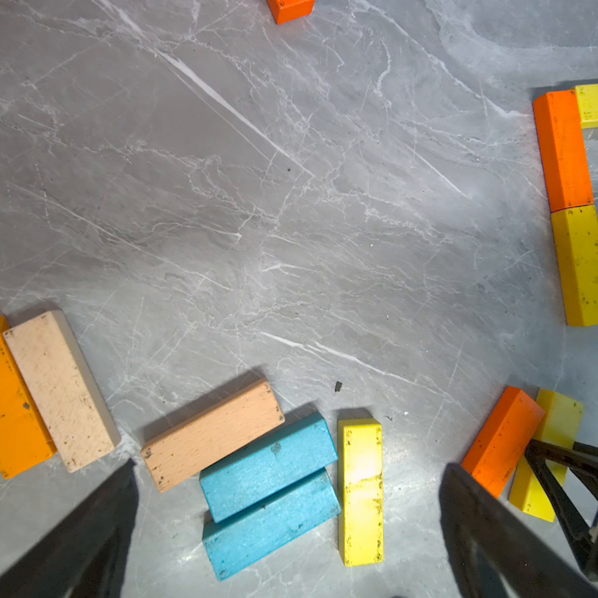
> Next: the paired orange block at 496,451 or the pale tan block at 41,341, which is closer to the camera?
The pale tan block.
